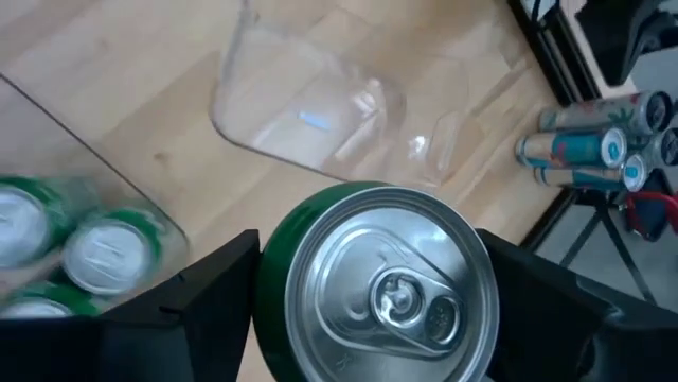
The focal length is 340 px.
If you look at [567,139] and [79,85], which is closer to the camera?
[79,85]

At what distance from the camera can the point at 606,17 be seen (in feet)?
1.103

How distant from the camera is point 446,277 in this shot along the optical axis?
0.091 meters

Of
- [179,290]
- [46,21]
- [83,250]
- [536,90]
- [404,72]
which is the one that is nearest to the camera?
[179,290]

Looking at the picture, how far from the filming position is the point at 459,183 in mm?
534

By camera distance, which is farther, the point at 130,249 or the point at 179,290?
the point at 130,249

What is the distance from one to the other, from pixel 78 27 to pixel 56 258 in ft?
0.757

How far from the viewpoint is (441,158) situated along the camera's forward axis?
51.8 centimetres

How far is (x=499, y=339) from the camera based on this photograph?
0.092 metres

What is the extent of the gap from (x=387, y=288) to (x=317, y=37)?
0.410 m

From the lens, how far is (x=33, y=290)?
0.830 feet

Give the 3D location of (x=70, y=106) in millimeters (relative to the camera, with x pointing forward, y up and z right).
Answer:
(340, 84, -265)

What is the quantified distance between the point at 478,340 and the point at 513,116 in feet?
1.860

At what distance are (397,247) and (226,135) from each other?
0.350 meters

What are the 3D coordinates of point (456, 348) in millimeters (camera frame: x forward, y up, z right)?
(86, -39, 30)

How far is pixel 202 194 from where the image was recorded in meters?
0.393

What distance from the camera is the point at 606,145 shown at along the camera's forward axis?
0.461m

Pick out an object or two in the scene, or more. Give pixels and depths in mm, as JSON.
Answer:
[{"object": "green can", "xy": [373, 285], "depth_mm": 85}]
